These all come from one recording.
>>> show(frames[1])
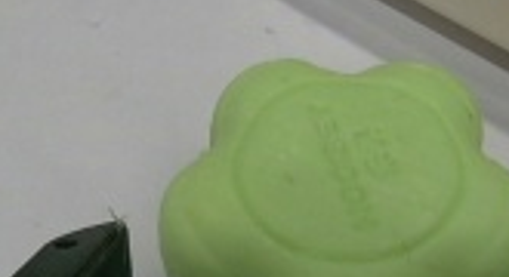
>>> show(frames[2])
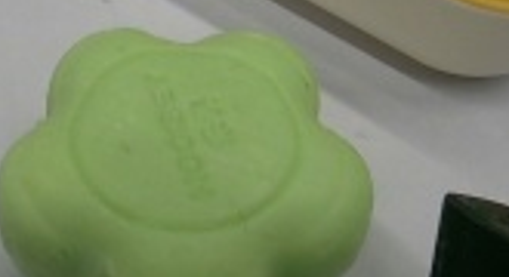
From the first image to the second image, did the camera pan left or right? right
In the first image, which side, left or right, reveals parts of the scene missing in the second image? left
